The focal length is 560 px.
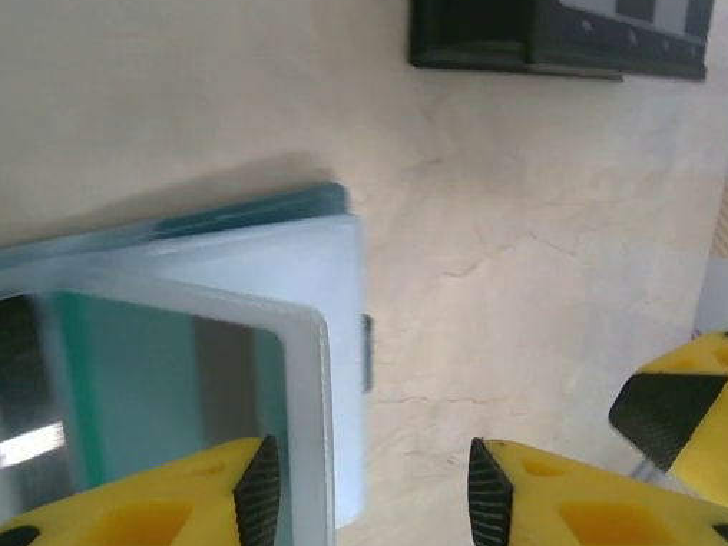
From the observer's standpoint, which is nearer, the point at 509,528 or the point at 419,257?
the point at 509,528

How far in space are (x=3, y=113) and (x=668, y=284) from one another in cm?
49.5

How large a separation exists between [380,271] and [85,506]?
0.132 meters

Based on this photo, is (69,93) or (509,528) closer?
(509,528)

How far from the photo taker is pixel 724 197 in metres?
0.606

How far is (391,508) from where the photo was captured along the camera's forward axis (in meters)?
0.231

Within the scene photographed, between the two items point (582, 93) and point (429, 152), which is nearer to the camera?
point (429, 152)

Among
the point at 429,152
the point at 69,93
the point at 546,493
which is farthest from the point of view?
the point at 429,152

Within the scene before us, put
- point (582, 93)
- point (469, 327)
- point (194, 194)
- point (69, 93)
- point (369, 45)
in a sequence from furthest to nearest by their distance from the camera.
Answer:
point (582, 93), point (469, 327), point (369, 45), point (194, 194), point (69, 93)

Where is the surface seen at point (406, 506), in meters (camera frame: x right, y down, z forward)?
(0.018, 0.099, 0.240)

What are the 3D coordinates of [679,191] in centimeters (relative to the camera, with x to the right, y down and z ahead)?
(24.9, -6.4, 43.5)

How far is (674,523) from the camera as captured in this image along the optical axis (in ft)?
0.208

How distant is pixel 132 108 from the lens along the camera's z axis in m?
0.118

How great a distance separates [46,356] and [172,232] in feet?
0.118

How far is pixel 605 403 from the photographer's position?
1.367ft

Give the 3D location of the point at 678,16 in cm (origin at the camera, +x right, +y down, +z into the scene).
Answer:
(13.2, -10.8, 23.0)

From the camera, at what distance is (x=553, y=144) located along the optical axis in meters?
0.261

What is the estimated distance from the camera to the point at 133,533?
2.80 inches

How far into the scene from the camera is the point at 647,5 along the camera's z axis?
20.2 cm

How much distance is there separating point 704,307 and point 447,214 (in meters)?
0.523

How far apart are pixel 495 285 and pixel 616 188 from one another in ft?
0.449

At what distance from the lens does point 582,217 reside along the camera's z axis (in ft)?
1.002

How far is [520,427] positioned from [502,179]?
5.81 inches
